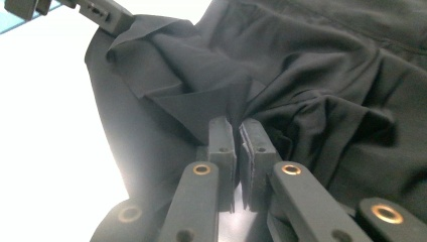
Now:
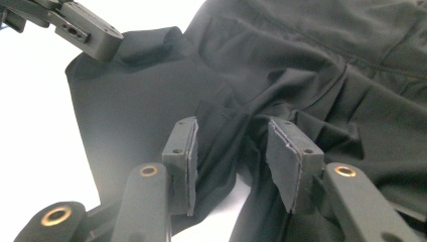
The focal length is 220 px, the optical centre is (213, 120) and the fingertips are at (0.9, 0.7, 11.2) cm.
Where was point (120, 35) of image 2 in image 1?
[132, 15]
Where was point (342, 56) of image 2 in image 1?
[374, 40]
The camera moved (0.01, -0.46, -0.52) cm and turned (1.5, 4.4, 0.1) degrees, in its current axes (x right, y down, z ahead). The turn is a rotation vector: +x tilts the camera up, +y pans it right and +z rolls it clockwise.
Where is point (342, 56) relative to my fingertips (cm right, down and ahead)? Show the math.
Match in image 1: (374, 40)
Lens distortion: small
Without the rotation = (374, 40) rotated by (-1.5, -4.4, -0.1) degrees = (348, 50)
Parallax in x = 348 - 342 = 6 px, too small to triangulate
Estimated depth: about 19.2 cm
Right of the camera: about 11.5 cm
Down from the camera: about -5.6 cm
Offset = (right, down, depth) - fingertips = (11.5, -5.6, 19.2) - (0.9, 0.7, 11.2) = (10.6, -6.3, 8.0) cm
Is that point where the fingertips would close? no
